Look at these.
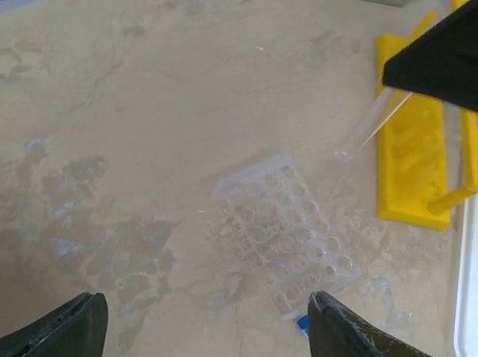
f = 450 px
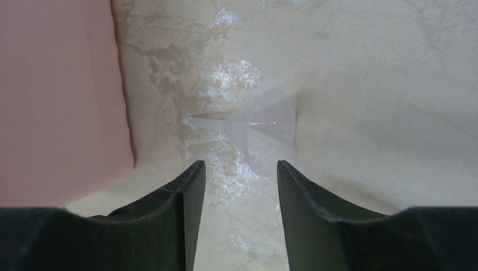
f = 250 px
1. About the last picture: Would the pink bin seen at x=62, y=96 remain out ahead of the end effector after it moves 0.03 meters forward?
yes
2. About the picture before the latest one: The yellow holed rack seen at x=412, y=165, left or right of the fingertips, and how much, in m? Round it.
right 0.20
